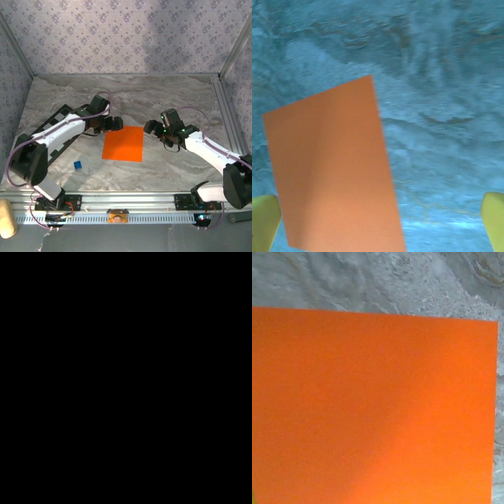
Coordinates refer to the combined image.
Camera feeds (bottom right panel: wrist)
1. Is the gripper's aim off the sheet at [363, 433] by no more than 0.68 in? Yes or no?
no
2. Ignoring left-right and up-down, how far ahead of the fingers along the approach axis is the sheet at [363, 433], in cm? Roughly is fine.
10 cm
